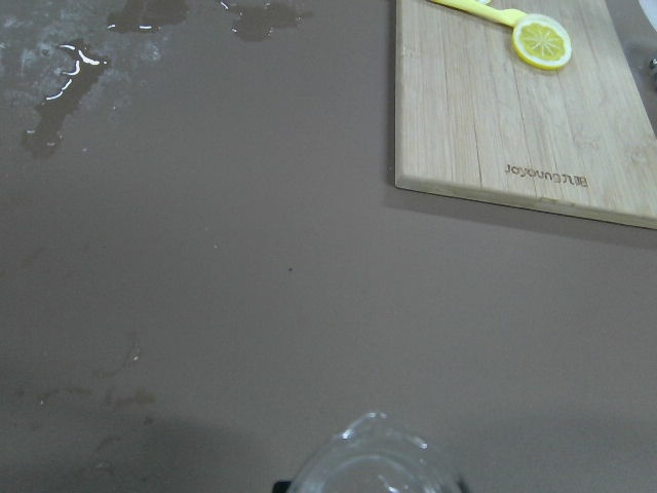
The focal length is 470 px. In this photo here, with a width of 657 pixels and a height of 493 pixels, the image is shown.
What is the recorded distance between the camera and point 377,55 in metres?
0.448

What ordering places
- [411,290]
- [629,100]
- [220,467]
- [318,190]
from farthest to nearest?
1. [629,100]
2. [318,190]
3. [411,290]
4. [220,467]

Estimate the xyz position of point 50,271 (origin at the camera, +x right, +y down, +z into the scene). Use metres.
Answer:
(-0.173, 0.017, 0.294)

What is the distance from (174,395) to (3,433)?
0.282 feet

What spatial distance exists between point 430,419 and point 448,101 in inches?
10.30

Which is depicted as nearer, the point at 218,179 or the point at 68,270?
the point at 68,270

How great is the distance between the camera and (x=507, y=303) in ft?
1.098

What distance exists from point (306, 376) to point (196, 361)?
66mm

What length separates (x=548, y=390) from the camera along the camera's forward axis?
1.007ft

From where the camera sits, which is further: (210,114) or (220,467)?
(210,114)

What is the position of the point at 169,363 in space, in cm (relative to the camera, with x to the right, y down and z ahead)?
(-9.4, 6.9, 27.8)

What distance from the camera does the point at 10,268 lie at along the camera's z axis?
0.290m

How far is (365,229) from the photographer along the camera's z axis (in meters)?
0.347

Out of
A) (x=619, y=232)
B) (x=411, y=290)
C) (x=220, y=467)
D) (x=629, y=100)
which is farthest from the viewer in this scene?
(x=629, y=100)

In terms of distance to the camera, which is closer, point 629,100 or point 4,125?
point 4,125

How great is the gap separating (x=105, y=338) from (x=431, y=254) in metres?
0.222

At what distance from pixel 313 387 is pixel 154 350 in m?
0.097

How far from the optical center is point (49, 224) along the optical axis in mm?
309

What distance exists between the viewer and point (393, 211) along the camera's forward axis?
359mm

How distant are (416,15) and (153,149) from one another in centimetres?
28.5

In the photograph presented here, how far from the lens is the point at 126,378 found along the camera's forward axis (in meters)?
0.270

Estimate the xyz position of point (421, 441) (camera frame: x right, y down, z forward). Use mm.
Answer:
(54, 115, 279)

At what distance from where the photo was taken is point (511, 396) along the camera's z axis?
0.301 m
